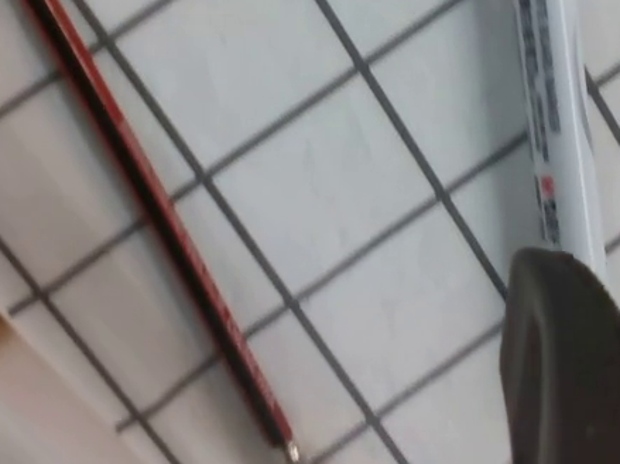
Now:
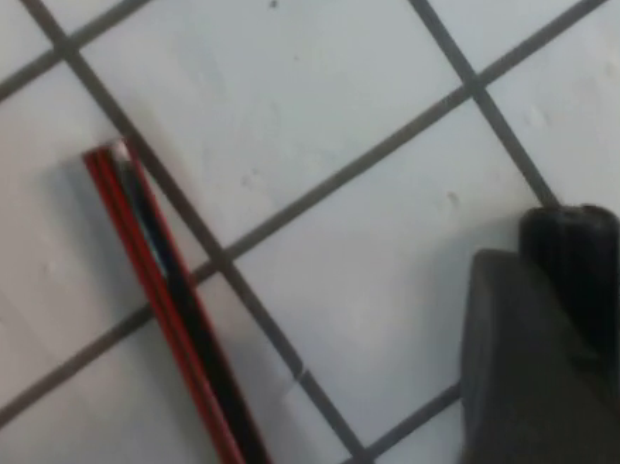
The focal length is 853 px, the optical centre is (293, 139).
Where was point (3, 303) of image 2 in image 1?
out of view
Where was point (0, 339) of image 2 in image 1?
out of view
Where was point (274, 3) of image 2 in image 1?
out of view
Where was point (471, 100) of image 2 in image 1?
out of view
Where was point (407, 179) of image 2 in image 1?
out of view
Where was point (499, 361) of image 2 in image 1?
on the gripper
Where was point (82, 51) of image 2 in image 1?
out of view
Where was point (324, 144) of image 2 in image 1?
out of view
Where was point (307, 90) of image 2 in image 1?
out of view
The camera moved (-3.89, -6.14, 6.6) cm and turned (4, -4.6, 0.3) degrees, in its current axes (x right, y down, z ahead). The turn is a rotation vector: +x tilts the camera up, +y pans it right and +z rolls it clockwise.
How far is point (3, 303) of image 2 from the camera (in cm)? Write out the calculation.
In image 1: out of view, so can't triangulate
Depth ≈ 13.0 cm
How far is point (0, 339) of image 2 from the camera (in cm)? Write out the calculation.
In image 1: out of view, so can't triangulate
Depth ≈ 13.1 cm
